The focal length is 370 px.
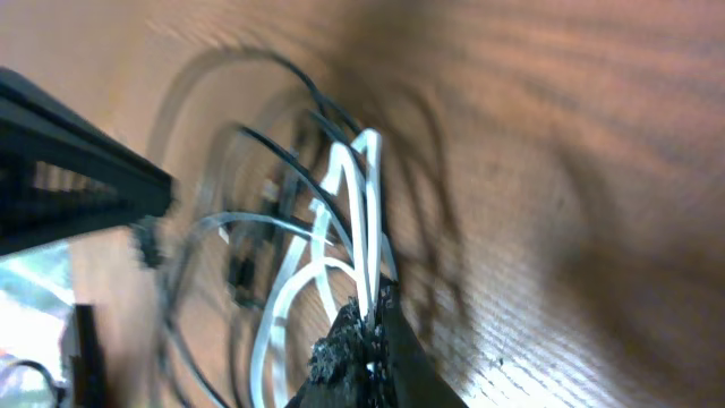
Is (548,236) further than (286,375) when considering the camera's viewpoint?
No

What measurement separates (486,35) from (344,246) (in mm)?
119

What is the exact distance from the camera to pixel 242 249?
0.263 meters

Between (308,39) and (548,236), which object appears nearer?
(548,236)

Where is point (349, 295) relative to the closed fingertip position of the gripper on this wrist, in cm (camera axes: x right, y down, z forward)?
(-0.5, 1.2, 9.1)

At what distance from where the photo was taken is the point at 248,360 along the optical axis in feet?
0.756

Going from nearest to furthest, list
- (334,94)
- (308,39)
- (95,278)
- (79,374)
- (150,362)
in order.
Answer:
(334,94) → (308,39) → (150,362) → (79,374) → (95,278)

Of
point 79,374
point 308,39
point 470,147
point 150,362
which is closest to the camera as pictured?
point 470,147

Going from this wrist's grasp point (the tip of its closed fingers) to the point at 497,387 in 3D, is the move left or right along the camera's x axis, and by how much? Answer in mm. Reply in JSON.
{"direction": "right", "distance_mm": 49}

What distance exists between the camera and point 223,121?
339 millimetres

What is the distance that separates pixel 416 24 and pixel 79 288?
0.632 metres

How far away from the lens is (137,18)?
0.690 metres

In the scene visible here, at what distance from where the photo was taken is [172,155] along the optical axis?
412 millimetres

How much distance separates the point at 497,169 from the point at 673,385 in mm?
85

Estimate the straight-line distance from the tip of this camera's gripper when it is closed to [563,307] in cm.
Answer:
7.3

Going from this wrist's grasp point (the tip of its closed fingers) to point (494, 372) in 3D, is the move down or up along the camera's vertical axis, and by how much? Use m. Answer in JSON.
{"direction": "down", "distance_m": 0.026}

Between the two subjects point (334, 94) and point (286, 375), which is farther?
point (334, 94)

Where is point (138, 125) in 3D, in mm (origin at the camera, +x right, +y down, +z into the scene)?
(-328, -114, 543)

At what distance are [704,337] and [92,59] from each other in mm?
875

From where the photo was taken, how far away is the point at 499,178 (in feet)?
0.482

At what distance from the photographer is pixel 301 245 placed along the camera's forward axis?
0.724 ft

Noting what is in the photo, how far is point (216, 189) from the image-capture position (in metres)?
0.315

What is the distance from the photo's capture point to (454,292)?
149 millimetres

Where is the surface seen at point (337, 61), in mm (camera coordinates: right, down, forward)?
(-14, -91, 239)

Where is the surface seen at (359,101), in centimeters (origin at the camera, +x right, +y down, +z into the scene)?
(0.0, -5.9, 21.5)

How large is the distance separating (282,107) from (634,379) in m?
0.249

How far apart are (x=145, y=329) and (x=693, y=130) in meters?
0.417
